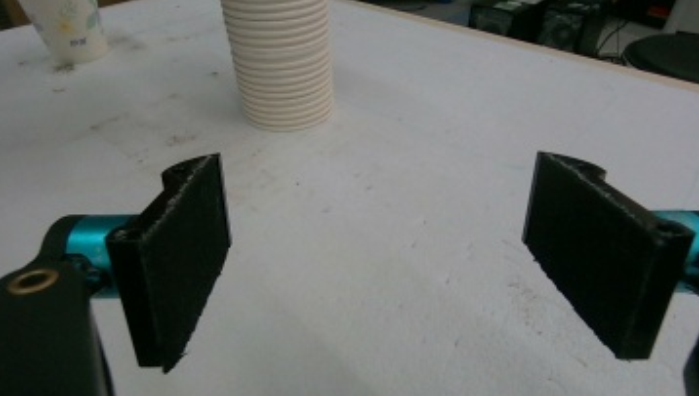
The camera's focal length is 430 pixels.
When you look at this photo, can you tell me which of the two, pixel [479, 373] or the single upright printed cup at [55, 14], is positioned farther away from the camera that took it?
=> The single upright printed cup at [55, 14].
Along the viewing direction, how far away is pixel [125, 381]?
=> About 16.8 cm.
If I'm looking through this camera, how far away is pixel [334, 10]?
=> About 54.1 cm.
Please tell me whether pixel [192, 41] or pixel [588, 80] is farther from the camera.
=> Pixel [192, 41].
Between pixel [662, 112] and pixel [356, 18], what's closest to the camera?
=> Pixel [662, 112].
